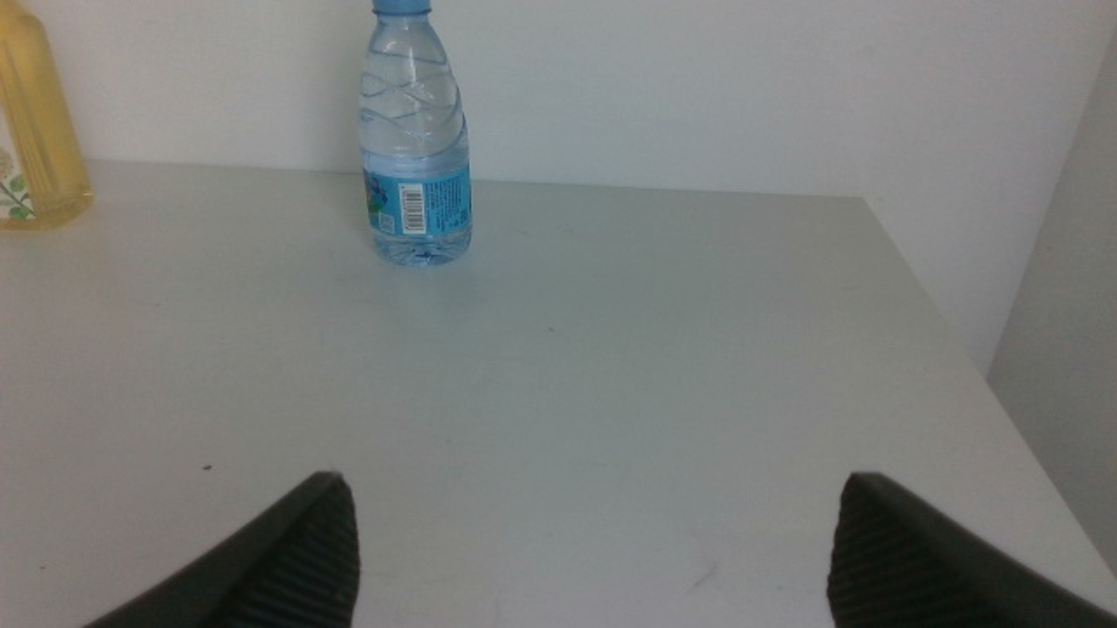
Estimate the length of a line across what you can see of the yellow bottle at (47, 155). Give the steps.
Actual span: about 13.0 cm
Edge pixels: (47, 39), (47, 229)
Span in the image = 229 - 39 = 190 px
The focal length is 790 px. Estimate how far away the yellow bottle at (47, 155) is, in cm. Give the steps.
Depth = focal length * actual span / span in the image = 790 * 13.0 / 190 = 54.1 cm
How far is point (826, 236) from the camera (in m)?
0.588
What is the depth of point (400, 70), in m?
0.464
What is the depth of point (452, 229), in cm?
51.3
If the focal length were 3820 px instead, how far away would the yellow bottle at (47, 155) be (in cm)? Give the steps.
Depth = focal length * actual span / span in the image = 3820 * 13.0 / 190 = 261.4 cm
